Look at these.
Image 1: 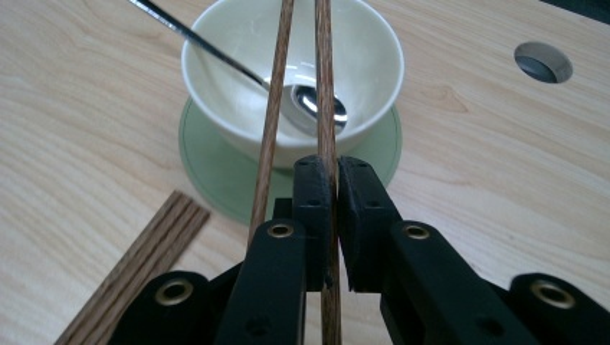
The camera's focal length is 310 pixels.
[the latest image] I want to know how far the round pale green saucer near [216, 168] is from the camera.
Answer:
The depth is 211 mm.
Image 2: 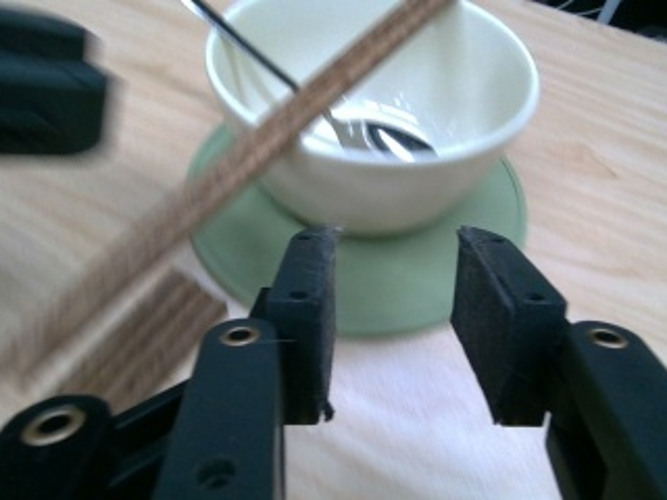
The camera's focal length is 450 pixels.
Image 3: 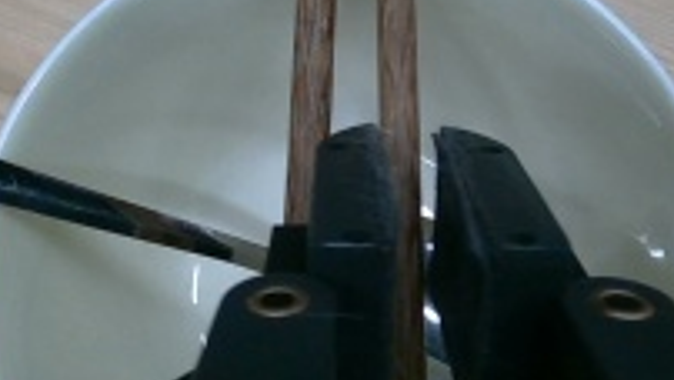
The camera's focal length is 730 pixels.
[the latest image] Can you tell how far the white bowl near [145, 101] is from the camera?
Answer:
I'd estimate 145 mm.
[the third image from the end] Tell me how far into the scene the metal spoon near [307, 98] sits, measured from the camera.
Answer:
The camera is 206 mm from the metal spoon near [307, 98].
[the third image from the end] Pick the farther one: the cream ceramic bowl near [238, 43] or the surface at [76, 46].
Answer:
Farther: the surface at [76, 46]
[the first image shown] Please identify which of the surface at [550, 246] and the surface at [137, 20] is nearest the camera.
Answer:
The surface at [550, 246] is closer.
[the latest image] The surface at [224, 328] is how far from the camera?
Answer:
Looks like 67 mm.
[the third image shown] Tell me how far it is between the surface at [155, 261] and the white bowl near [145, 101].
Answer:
Just about 38 mm.
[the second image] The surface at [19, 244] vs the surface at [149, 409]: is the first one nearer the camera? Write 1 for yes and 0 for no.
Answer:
0
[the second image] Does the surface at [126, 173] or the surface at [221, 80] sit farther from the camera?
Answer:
My answer is the surface at [126, 173].
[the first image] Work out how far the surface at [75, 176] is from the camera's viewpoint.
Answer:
209 mm from the camera.
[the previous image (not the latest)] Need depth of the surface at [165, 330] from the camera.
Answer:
I'd estimate 169 mm.
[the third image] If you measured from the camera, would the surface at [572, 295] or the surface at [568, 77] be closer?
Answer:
The surface at [572, 295] is the nearer one.
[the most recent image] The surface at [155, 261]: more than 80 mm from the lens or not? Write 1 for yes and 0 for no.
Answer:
1
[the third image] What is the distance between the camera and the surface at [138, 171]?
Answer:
The camera is 150 mm from the surface at [138, 171].
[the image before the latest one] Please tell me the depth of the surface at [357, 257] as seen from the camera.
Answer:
It's roughly 192 mm from the lens.
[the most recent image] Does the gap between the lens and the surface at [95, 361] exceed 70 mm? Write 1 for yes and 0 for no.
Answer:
1
